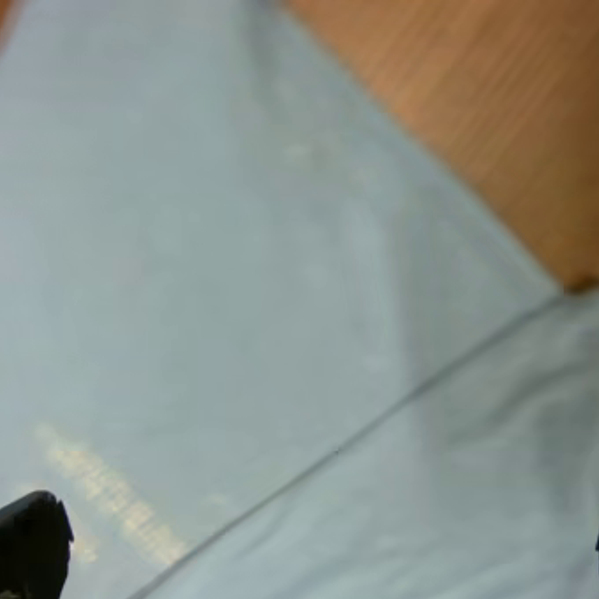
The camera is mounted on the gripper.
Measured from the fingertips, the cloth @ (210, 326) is 20 cm away.
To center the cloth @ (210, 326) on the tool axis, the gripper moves 6 cm to the left and 5 cm down.
